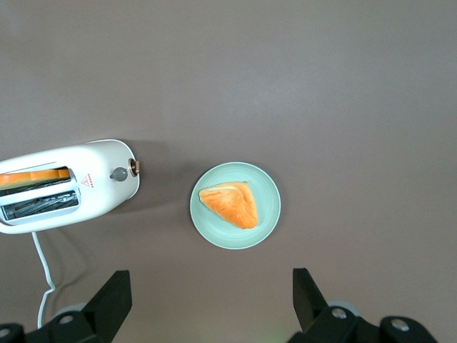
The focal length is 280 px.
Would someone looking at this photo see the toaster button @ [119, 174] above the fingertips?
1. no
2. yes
2

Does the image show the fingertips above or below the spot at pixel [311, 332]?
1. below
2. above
2

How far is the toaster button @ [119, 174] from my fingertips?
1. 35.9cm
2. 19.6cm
1

